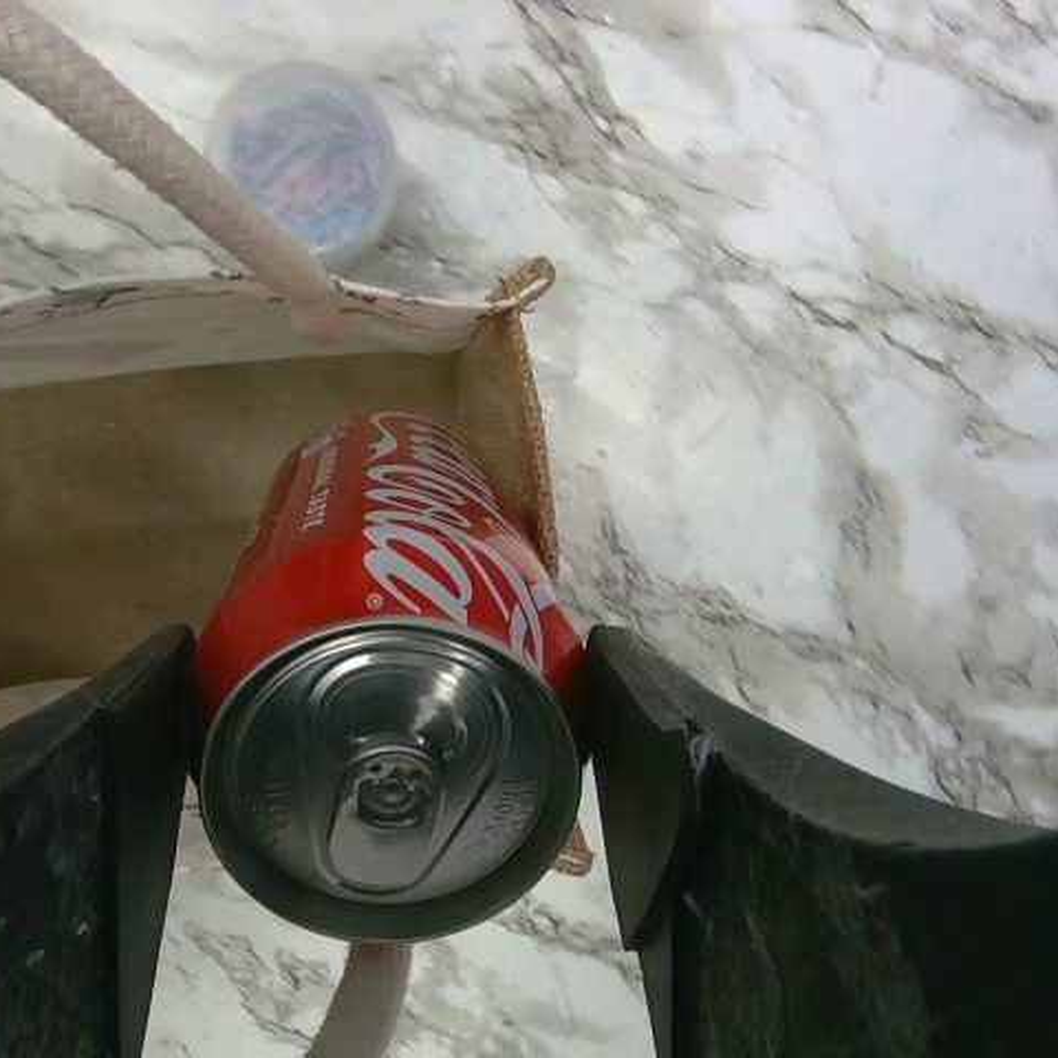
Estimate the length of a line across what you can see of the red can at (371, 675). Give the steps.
Physical size ≈ 5.7 cm
Edges: (197, 675), (576, 675)
Size in the image = 576 - 197 = 379 px
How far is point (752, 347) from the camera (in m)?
0.332
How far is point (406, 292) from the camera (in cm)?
32.4
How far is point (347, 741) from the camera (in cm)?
12.0
